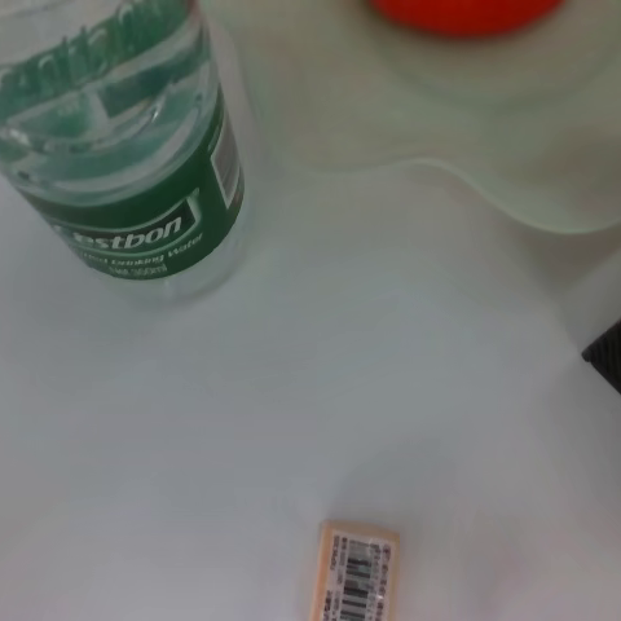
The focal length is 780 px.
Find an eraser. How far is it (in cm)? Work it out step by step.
Position in the image: (356, 569)
Endpoints: (318, 569), (396, 577)
Apparent size = √((396 - 318)² + (577 - 569)²) = 78 px
Actual size ≈ 2.1 cm
Depth = focal length × actual size / apparent size = 780 × 2.1 / 78 = 21.0 cm
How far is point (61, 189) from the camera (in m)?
0.175
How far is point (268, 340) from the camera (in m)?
0.251
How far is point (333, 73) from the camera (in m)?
0.278
